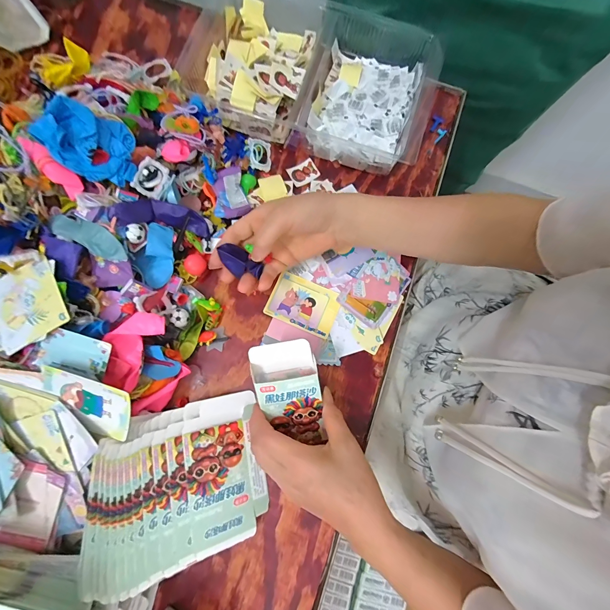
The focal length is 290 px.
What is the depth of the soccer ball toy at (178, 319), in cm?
34.9
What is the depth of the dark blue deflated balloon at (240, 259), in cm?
32.5
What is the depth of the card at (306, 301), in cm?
36.8
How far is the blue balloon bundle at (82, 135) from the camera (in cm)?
31.7
